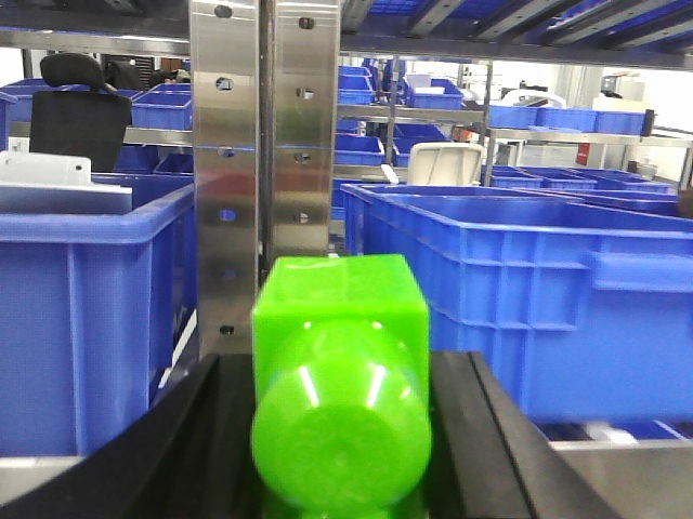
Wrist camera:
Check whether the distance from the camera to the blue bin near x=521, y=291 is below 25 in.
Yes
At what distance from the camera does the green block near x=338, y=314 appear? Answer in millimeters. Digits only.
90
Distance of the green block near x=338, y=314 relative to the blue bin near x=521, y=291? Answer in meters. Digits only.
0.358
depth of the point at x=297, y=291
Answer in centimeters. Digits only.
9.7
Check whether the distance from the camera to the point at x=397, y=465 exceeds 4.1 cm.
Yes
